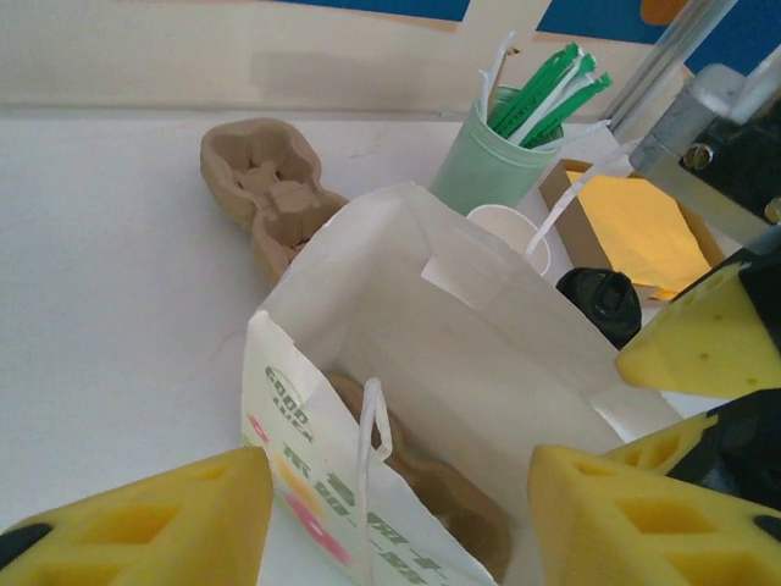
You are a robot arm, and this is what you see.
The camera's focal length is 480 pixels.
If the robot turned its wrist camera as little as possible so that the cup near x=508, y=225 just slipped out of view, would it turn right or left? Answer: Left.
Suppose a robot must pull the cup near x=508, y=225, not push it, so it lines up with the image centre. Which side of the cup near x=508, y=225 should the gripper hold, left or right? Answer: Left.
